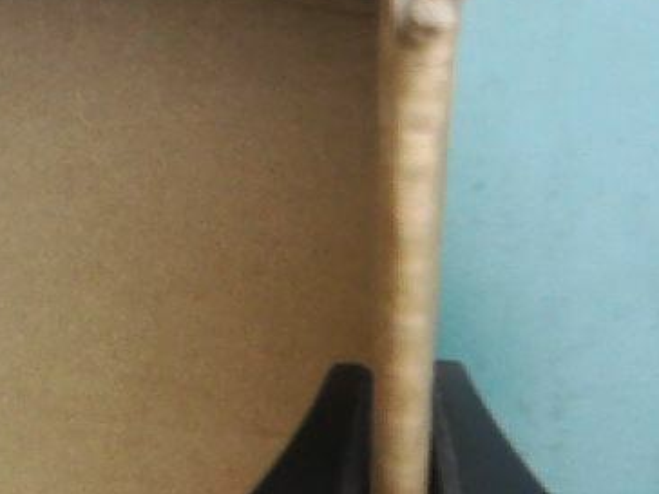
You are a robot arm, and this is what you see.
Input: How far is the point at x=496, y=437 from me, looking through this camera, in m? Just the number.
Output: 0.099
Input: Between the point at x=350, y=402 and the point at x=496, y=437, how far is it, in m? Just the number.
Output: 0.018
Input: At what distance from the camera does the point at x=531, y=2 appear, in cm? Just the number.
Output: 27.2
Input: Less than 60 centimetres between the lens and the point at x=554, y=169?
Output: yes
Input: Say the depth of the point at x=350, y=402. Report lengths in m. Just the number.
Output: 0.106
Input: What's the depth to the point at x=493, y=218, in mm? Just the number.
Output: 271
